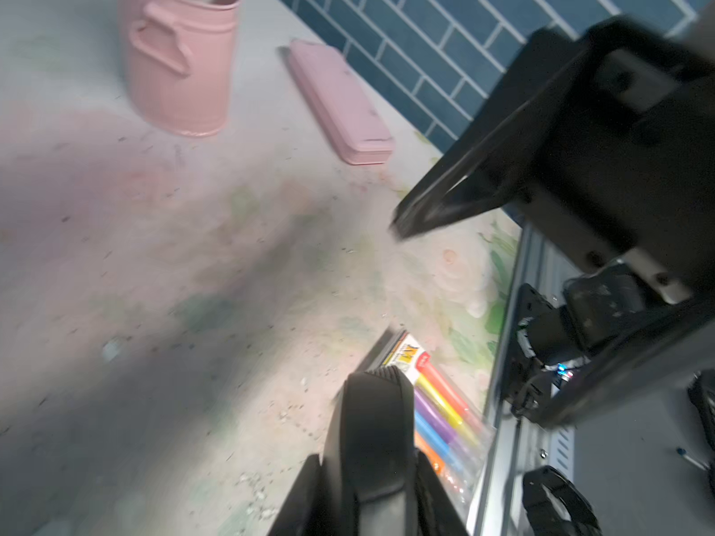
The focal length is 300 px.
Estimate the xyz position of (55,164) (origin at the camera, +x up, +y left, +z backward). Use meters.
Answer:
(0.076, 0.235, -0.246)

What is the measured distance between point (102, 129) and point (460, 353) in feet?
1.339

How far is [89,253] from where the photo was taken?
226mm

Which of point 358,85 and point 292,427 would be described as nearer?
point 292,427

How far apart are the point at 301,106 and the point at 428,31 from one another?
0.272 meters

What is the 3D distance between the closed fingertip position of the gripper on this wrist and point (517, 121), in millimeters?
113

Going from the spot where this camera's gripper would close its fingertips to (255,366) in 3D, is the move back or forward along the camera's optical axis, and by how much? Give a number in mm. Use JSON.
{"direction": "forward", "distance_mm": 147}

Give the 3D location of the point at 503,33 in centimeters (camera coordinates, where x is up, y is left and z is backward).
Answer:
(33.5, -22.4, -47.7)

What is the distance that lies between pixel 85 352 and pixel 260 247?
0.144 meters

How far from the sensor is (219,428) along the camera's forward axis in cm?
20.9

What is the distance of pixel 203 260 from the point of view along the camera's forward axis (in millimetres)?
262

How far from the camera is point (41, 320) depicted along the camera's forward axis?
19.5 cm

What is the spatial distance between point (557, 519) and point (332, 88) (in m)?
0.514

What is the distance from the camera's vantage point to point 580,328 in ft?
1.066

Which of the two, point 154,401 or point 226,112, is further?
point 226,112

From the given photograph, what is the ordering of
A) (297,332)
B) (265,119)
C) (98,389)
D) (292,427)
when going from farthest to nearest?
(265,119) → (297,332) → (292,427) → (98,389)

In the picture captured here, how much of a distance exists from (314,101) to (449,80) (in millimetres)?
276

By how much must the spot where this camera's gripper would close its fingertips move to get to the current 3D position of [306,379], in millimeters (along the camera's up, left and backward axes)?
(-33, 46, -160)

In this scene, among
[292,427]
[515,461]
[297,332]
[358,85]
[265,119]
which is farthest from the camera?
[358,85]

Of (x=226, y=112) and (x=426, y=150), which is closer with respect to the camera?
(x=226, y=112)

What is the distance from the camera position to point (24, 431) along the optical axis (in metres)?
0.168

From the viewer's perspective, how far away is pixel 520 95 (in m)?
0.097

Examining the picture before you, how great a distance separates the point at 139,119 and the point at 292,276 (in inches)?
7.92

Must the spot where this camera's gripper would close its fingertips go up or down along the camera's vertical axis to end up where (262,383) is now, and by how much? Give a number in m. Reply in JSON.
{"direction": "down", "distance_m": 0.030}

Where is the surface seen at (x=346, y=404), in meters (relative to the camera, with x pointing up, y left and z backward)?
(-0.033, 0.003, -0.075)

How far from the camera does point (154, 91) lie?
281mm

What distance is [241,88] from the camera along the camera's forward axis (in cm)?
38.6
